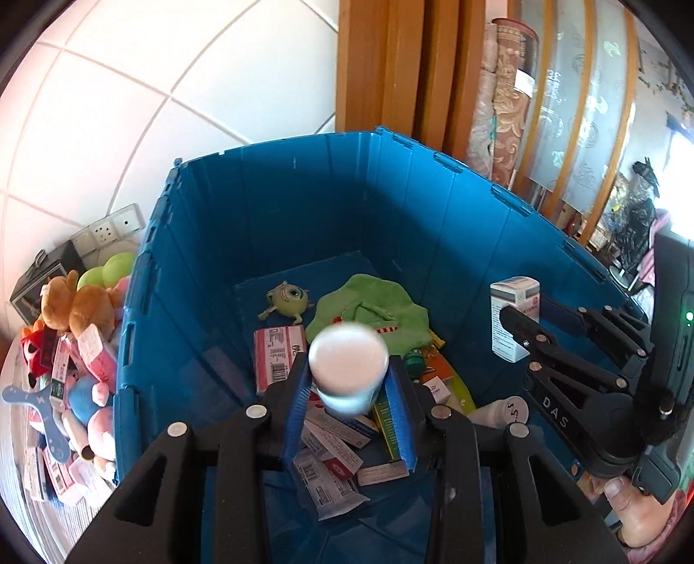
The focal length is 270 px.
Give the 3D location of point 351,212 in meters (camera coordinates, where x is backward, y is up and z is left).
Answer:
(-0.572, 0.178, -0.013)

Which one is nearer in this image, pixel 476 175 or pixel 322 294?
pixel 476 175

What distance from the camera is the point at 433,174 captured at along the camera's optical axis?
1.197 feet

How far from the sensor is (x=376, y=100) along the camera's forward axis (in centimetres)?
57.7

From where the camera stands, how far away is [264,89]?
516mm

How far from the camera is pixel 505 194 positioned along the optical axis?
26.9cm

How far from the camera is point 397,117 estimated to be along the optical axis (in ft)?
1.999

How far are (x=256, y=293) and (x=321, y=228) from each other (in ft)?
0.648

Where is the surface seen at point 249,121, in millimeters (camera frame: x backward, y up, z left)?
(-561, 448, 251)

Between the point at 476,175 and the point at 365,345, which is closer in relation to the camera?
the point at 365,345

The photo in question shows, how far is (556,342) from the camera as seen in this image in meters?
0.120

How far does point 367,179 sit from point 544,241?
15.38 inches

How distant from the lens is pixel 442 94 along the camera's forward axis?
1.946ft

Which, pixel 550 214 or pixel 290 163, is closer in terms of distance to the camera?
pixel 290 163

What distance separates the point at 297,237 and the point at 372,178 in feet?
0.660

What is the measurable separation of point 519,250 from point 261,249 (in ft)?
1.540

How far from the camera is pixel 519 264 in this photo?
272mm

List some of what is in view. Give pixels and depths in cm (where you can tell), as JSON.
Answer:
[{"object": "plush toys", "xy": [83, 313]}, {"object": "deep blue plastic crate", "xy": [208, 243]}, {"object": "white cylindrical plastic bottle", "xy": [348, 367], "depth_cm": 10.5}]
